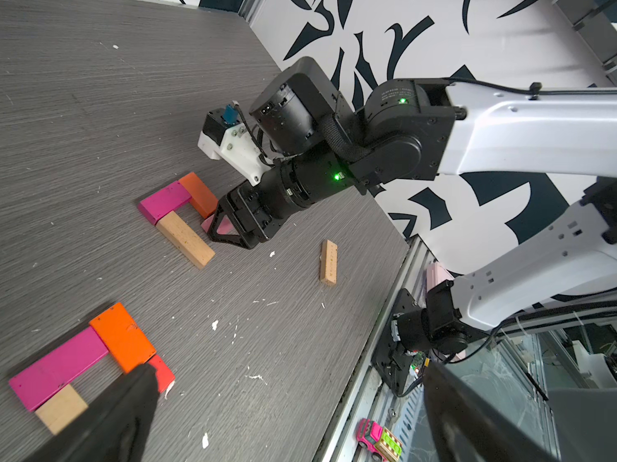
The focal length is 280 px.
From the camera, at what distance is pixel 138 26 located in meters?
0.453

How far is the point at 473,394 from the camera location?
3.28 inches

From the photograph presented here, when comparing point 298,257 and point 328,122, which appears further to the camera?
point 298,257

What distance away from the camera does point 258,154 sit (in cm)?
31.3

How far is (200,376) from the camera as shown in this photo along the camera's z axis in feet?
0.969

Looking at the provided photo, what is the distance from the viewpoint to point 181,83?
460 mm

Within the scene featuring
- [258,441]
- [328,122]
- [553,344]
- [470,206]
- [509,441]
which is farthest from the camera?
[553,344]

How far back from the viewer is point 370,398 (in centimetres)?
43.8

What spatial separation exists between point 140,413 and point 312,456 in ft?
1.089

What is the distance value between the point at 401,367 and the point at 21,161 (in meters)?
0.583

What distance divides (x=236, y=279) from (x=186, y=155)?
0.633 ft

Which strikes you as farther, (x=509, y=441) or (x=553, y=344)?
(x=553, y=344)

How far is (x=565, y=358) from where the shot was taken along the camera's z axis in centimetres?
107.3

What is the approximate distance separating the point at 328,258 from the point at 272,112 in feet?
0.993

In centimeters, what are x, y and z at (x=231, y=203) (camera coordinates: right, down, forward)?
(-8.8, -3.0, 30.9)

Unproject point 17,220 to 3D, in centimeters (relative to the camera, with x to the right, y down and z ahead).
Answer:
(-28.1, -1.0, 24.2)

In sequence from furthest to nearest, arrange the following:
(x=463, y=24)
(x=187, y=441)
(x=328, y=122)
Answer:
(x=463, y=24) → (x=187, y=441) → (x=328, y=122)

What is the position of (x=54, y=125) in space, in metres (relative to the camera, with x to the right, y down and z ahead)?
(-0.301, -0.117, 0.298)

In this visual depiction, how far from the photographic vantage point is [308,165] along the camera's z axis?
0.270m

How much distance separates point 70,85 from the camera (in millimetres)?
330

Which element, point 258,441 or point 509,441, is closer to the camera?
point 509,441

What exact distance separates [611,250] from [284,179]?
1.081 feet

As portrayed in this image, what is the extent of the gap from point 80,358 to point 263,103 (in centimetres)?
26.0
